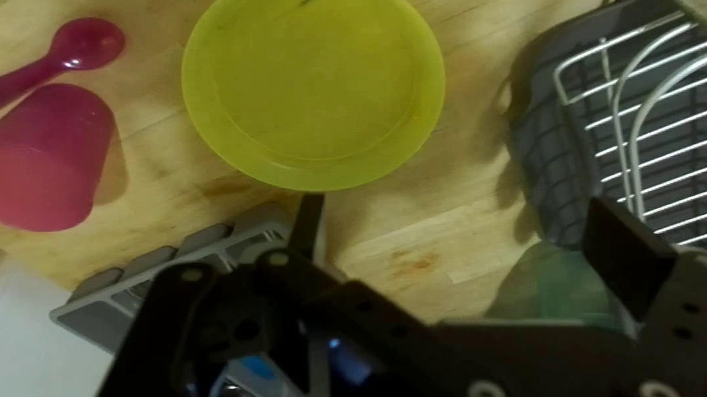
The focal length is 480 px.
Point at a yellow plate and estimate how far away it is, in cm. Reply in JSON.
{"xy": [315, 77], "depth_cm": 35.7}
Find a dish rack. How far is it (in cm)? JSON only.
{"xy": [688, 147], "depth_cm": 36.5}
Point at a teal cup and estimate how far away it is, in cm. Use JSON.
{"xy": [569, 291], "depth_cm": 42.2}
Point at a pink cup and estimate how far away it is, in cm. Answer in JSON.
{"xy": [37, 160], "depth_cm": 28.6}
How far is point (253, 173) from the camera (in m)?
0.391
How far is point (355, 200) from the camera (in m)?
0.444
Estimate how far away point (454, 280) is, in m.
0.536
